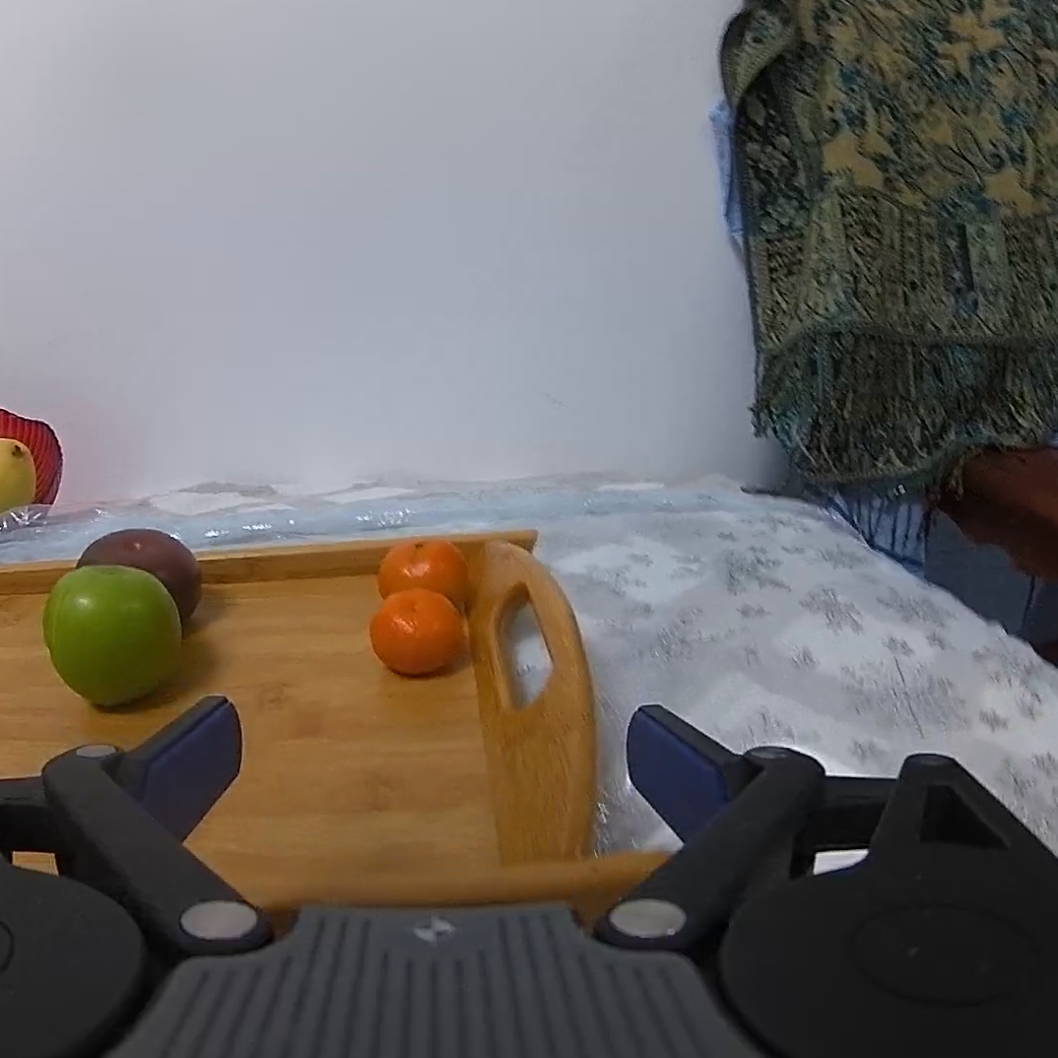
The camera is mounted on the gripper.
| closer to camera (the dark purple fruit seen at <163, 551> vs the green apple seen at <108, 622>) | the green apple |
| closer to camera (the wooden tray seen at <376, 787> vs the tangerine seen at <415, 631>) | the wooden tray |
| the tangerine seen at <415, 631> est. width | 38 millimetres |
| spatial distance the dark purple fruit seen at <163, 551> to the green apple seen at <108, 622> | 77 millimetres |
